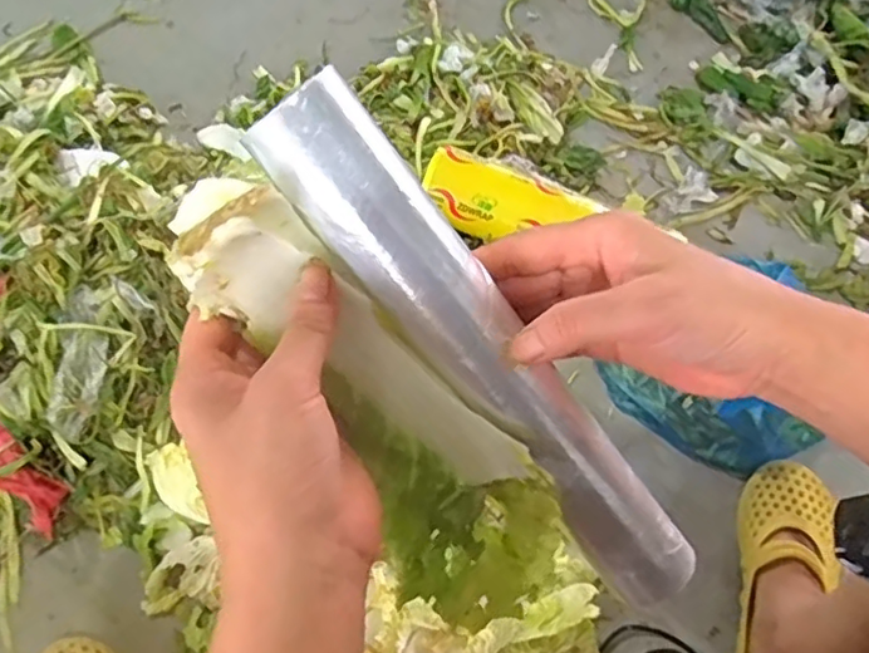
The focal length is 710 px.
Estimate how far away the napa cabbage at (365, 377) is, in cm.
31.1
